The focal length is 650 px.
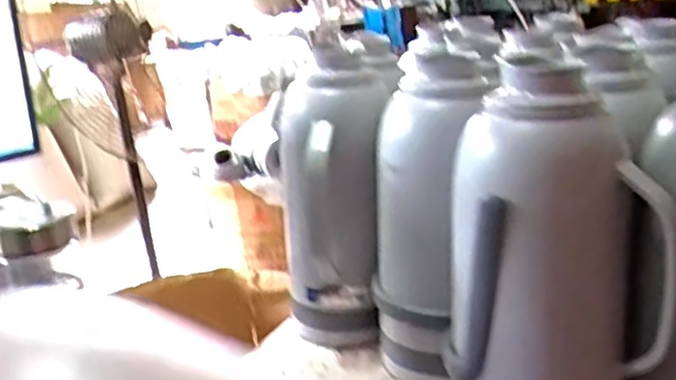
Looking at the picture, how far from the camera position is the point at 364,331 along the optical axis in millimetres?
850

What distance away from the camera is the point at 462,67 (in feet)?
2.34

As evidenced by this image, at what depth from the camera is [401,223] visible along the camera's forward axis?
0.73 metres

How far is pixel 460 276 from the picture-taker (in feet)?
1.99

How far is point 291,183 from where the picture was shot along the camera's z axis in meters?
0.84

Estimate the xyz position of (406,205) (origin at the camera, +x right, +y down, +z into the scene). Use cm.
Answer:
(7.4, 1.7, 71.1)

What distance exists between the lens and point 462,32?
1101 millimetres

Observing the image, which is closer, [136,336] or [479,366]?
[136,336]

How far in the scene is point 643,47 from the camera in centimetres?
84.2

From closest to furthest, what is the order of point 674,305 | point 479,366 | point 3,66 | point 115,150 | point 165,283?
point 674,305 < point 479,366 < point 3,66 < point 165,283 < point 115,150

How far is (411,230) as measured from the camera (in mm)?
713

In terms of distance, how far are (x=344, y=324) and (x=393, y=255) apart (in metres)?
0.15

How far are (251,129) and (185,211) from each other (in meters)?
0.40

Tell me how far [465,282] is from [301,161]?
293 millimetres

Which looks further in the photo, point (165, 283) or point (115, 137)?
point (115, 137)

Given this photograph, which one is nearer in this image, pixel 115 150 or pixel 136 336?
pixel 136 336

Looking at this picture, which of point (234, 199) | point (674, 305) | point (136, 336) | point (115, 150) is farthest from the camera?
point (234, 199)

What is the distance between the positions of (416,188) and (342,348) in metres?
0.30

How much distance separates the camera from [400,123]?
0.74m

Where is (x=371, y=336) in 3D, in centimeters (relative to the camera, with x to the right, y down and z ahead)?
(4.3, 19.1, 84.8)

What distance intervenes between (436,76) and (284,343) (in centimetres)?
43.8

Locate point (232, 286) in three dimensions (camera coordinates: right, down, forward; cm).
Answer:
(-25.1, 23.0, 154.7)

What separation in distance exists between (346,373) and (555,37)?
0.58 m
